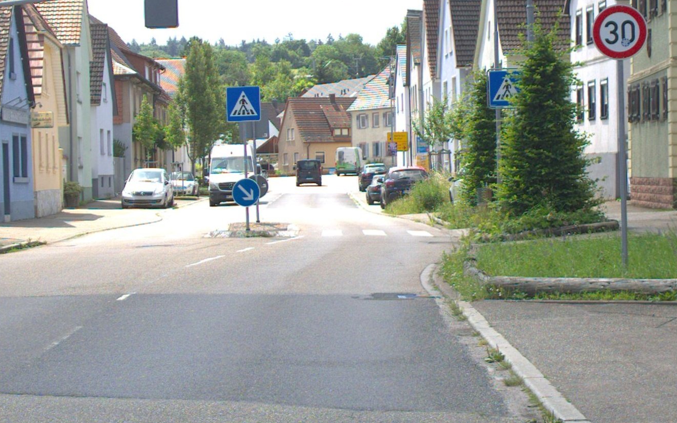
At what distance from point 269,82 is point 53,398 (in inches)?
1027

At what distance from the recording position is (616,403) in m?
11.0

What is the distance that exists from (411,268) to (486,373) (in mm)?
12940

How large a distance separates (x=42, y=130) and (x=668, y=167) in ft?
63.1

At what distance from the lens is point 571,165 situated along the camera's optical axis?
112ft

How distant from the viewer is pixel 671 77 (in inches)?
1732

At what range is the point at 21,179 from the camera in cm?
4988

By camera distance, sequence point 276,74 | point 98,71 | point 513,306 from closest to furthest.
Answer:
1. point 513,306
2. point 276,74
3. point 98,71

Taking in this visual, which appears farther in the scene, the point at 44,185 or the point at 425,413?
the point at 44,185

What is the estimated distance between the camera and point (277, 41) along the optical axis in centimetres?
3725

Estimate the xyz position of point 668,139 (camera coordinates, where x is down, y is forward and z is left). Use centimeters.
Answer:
(-185, 4532, -852)

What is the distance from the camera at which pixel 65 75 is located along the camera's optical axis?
61000mm

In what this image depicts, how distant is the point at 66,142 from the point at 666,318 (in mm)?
45603

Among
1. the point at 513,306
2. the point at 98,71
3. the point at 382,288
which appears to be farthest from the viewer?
the point at 98,71

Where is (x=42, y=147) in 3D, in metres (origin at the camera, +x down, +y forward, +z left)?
(-1.95, 53.21, 9.05)

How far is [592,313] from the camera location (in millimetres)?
17219

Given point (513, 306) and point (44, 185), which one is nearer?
point (513, 306)

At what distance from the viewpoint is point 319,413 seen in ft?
35.2

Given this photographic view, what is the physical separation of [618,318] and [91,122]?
57.9m

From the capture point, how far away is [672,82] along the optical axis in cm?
4374

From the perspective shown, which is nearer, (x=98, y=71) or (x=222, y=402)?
(x=222, y=402)

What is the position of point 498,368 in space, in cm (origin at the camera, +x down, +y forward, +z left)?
(118, 1337, -122)

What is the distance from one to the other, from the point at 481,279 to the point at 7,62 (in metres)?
30.1
